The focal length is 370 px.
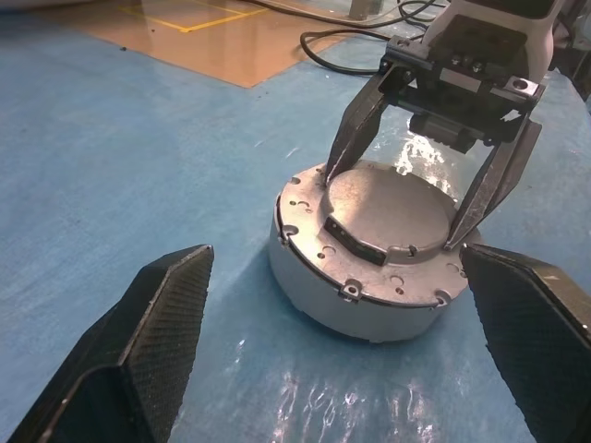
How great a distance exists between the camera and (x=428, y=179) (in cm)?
26.7

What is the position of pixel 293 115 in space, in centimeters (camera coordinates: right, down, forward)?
(-0.4, -9.4, 31.2)

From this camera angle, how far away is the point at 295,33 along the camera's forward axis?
0.512 meters

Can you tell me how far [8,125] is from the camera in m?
0.243

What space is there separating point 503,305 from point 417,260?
67 mm

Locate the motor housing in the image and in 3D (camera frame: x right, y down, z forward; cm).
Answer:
(337,301), at (1.5, 2.9, 14.1)

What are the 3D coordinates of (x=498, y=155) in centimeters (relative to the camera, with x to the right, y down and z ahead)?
(9.0, -3.2, 16.3)

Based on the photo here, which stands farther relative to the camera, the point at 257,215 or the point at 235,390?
the point at 257,215

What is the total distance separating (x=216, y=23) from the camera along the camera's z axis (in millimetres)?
496

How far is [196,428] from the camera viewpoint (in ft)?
0.388

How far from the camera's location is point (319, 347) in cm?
14.7

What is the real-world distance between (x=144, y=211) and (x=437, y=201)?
0.492ft

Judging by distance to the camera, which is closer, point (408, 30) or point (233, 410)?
point (233, 410)

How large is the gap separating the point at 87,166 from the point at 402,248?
0.191 m

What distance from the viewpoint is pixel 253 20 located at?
537 mm

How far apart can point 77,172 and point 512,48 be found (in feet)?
0.788

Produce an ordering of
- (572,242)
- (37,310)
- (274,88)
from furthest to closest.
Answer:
(274,88) → (572,242) → (37,310)

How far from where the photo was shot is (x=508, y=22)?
17.0cm
